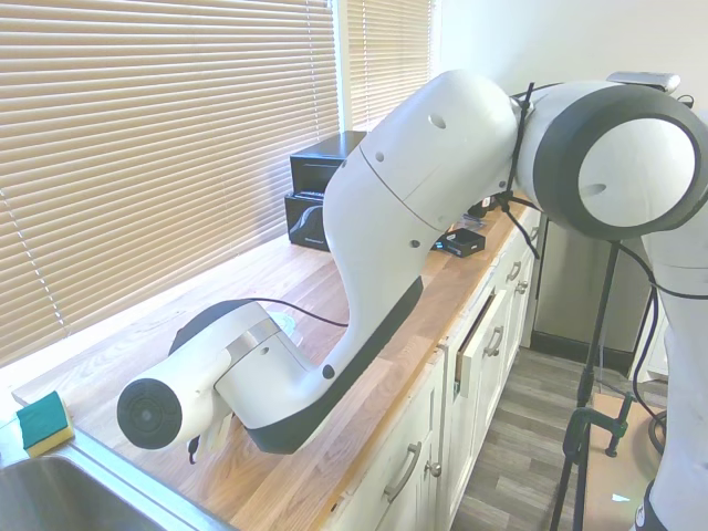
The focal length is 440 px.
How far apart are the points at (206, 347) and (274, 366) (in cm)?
7.2
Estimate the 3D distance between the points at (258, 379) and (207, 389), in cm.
5.1
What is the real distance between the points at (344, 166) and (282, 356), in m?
0.214
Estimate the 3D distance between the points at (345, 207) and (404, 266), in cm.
7.0
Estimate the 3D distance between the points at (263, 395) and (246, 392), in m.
0.019
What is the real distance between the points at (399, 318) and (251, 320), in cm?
16.9
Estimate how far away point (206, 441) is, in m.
0.581
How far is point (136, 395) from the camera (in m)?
0.417
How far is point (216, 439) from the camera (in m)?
0.610
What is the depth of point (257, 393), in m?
0.444
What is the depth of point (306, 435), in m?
0.444
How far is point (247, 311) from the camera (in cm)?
47.0
